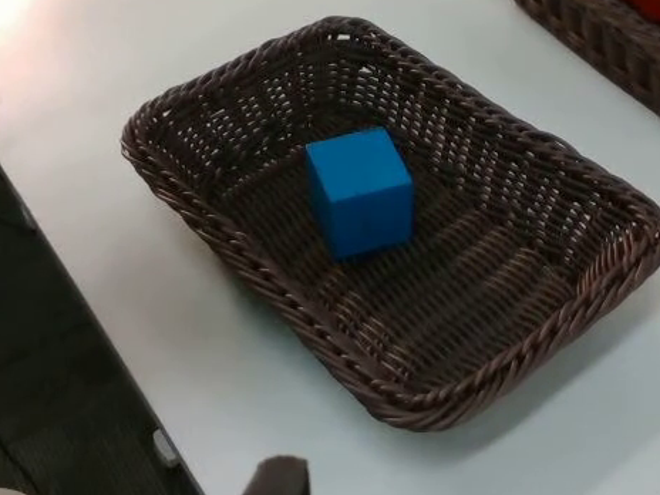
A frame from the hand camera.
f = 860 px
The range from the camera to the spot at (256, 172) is 22.5 inches.
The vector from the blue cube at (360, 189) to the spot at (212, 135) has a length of 5.3 inches.
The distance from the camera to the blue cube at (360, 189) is 18.8 inches.
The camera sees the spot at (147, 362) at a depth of 18.9 inches.
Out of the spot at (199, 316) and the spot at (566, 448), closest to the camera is the spot at (566, 448).
